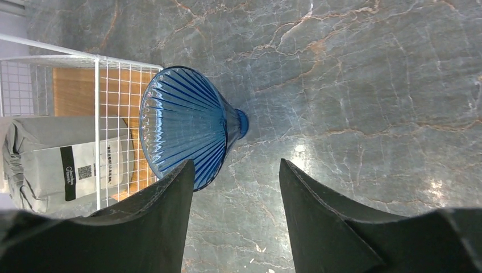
Input: What depth would a depth sensor at the camera report for the dripper located at (182, 121) (cm)?
Output: about 20.2 cm
Input: Looking at this frame, should the TCP go left to align with the dripper located at (182, 121)? Answer yes or no.
Output: yes
